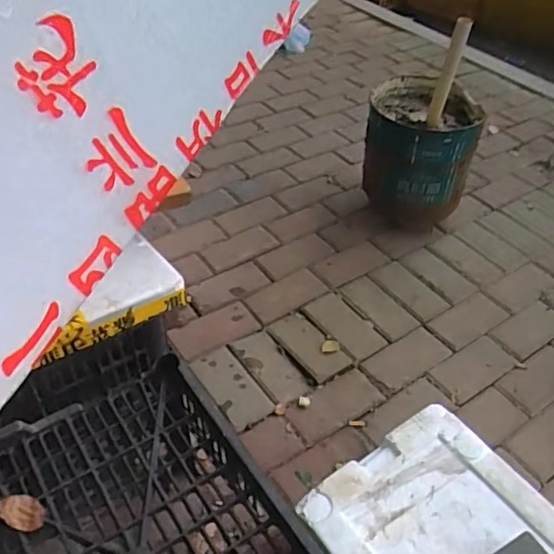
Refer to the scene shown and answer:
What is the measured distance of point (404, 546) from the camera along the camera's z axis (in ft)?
2.54

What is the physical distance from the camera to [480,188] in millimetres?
1634

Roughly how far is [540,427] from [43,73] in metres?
1.11

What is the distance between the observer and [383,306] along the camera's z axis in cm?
132.7

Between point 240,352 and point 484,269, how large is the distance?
2.091ft

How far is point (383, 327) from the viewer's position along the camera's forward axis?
50.46 inches

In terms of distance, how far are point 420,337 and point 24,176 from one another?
3.548ft

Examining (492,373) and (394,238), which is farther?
(394,238)

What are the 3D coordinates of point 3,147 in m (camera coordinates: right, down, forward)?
(-0.124, -0.059, 0.267)

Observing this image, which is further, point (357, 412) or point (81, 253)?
point (357, 412)

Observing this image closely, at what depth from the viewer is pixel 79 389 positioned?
830 mm

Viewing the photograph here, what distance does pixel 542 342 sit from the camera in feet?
4.04

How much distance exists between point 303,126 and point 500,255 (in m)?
0.83

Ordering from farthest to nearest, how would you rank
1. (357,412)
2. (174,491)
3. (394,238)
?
1. (394,238)
2. (357,412)
3. (174,491)

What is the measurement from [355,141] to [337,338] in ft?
2.65

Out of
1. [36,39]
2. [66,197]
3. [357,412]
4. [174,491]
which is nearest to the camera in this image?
[36,39]

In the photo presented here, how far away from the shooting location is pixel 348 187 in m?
1.66

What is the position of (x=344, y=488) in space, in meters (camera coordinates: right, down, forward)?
(0.096, 0.299, 0.815)

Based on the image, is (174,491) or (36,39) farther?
(174,491)

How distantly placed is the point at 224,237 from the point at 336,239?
292mm

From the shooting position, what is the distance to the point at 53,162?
0.29m

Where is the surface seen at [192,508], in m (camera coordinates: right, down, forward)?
(-0.103, 0.283, 0.712)

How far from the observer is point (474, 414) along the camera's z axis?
1115 mm
